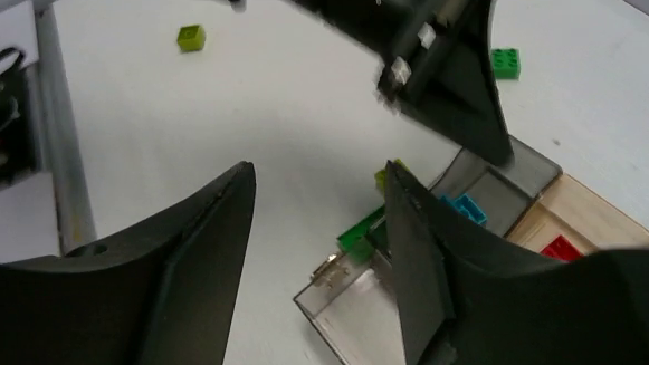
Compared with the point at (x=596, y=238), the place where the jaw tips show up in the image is higher.
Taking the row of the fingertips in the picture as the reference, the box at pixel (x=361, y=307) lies below it.
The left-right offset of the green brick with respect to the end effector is 20.0 centimeters right.
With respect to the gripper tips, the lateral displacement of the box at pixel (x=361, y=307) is 2.7 centimeters right.
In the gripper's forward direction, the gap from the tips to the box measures 4.0 centimeters.
